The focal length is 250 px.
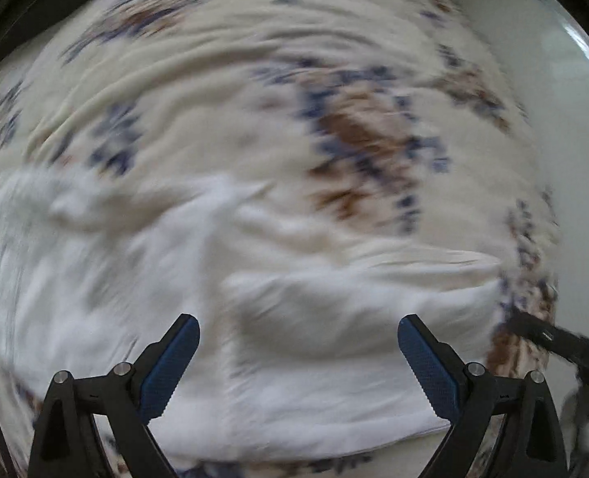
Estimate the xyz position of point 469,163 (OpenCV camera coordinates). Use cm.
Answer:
(24.0, -10.6, 27.2)

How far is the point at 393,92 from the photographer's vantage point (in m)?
0.26

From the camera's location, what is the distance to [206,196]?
196 millimetres

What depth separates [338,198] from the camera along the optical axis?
221 millimetres

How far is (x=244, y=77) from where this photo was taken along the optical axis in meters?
0.22

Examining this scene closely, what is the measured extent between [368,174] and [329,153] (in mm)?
43

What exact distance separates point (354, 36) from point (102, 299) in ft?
1.44

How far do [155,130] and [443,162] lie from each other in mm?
322

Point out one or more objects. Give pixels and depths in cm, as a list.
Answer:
- floral blanket [337,89]: 24.3 cm

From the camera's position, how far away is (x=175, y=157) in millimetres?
198

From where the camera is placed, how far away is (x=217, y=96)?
21.4 centimetres

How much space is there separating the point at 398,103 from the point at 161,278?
31.8cm

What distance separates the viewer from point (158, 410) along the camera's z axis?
6.0 centimetres

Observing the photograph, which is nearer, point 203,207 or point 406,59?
point 203,207

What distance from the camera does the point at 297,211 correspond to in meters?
0.21

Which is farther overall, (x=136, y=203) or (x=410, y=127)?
(x=410, y=127)

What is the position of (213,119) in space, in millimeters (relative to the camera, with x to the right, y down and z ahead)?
(-78, -114, 210)

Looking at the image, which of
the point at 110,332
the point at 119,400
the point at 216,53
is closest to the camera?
the point at 119,400
